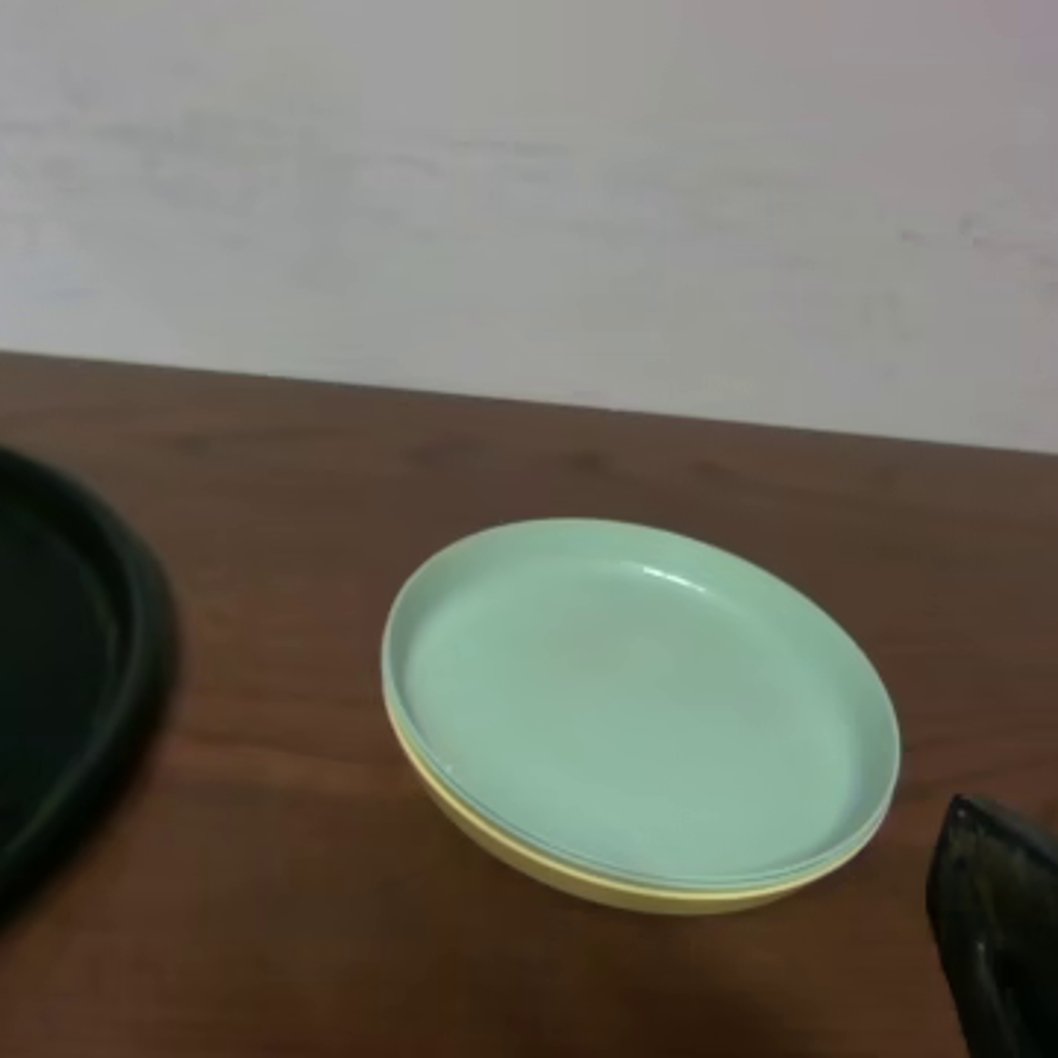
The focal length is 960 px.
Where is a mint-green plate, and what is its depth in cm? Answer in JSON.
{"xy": [648, 697], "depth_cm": 36.9}
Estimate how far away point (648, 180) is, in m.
0.556
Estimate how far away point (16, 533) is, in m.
0.425
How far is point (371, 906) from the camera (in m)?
0.283
